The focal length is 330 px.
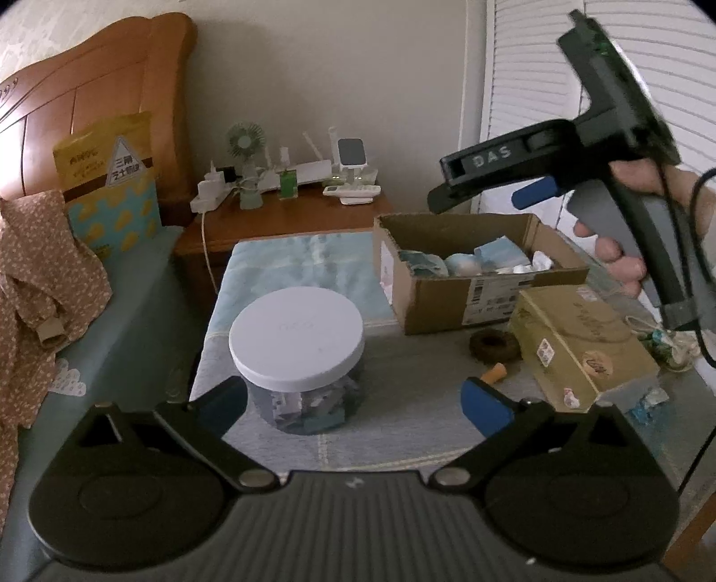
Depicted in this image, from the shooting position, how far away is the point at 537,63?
1.721ft

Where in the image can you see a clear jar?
(298, 354)

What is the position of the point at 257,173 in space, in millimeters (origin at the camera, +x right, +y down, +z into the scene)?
(-233, -300, 721)

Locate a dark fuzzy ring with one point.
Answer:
(492, 346)

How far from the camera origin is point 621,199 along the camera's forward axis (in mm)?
133

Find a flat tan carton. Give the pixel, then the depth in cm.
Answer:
(582,340), 22.0 cm

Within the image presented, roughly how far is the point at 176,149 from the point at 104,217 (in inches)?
9.49

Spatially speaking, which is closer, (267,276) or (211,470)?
(211,470)

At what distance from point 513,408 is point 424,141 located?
984 mm

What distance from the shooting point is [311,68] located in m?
0.751

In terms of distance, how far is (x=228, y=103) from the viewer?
2.518 ft

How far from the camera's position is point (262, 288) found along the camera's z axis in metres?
0.382

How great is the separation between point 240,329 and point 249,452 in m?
0.092

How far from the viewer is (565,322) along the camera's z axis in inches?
9.44

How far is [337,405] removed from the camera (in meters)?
0.230

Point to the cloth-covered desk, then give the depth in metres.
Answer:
(403, 425), 0.240 metres

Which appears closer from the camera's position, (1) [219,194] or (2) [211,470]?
(2) [211,470]

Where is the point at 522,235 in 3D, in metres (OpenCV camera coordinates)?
(0.231, -0.091, 0.416)

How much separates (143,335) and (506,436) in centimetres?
59.4

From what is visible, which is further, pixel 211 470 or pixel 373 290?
pixel 373 290

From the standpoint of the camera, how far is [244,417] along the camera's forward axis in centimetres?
24.5

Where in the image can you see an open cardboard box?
(475, 273)
